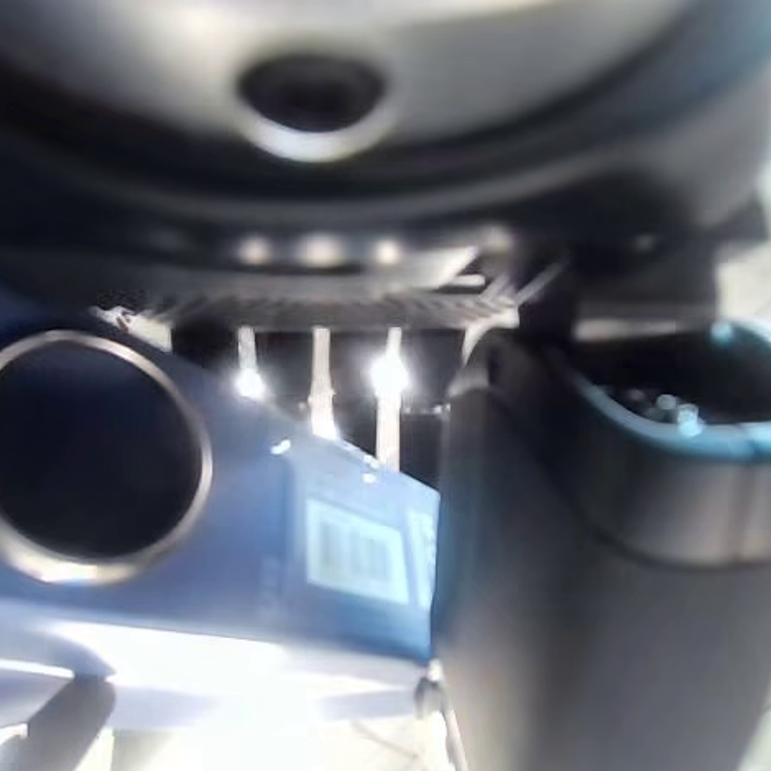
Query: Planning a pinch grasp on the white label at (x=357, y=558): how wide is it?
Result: 1.3cm
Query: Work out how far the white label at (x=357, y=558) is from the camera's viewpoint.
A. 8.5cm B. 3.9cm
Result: A
